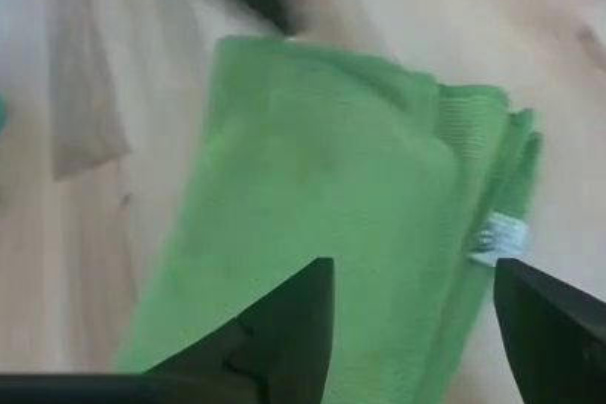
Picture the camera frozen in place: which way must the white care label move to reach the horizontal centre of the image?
left
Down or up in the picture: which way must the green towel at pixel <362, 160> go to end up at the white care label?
down
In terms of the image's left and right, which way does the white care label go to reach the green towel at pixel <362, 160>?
left
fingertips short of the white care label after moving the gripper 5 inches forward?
No.
